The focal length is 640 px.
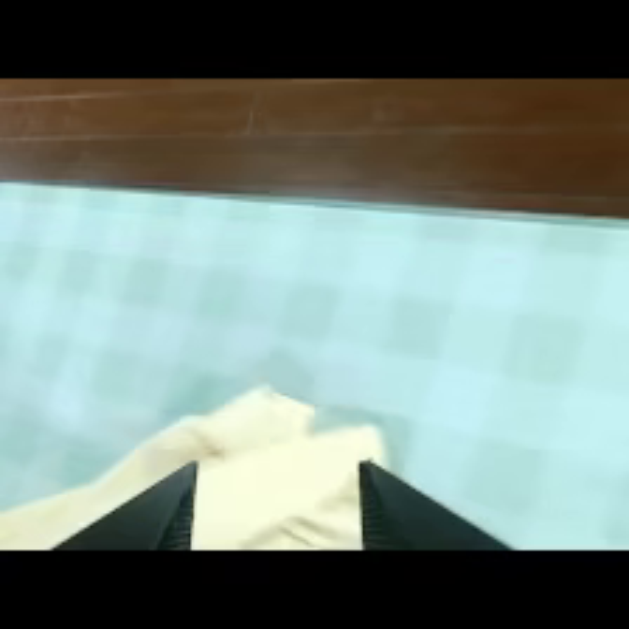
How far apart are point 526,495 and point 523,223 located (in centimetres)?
15.8

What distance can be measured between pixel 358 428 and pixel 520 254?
144mm

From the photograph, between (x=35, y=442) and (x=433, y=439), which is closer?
(x=433, y=439)

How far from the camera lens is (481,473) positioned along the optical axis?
0.372 m

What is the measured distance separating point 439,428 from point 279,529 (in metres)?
0.118

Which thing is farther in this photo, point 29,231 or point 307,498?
point 29,231

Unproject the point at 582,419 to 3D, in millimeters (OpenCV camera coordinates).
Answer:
(169, 39, 353)

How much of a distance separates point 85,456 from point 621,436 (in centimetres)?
37.3

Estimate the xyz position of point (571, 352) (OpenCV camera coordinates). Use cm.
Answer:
(16.6, 0.2, 36.0)

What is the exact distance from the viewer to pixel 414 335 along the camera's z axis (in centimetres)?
40.2

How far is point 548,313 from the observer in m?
0.368

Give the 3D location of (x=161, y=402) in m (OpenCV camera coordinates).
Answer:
(-0.084, 0.040, 0.483)

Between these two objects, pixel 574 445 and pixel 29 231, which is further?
pixel 29 231

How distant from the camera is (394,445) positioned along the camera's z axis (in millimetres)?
398

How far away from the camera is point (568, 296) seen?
1.196 ft

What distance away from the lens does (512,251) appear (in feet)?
1.252

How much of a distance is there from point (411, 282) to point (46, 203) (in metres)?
0.348

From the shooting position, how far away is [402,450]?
1.296ft

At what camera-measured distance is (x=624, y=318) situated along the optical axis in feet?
1.150

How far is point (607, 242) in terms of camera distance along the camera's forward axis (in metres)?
0.358

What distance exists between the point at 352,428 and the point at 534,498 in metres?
0.113
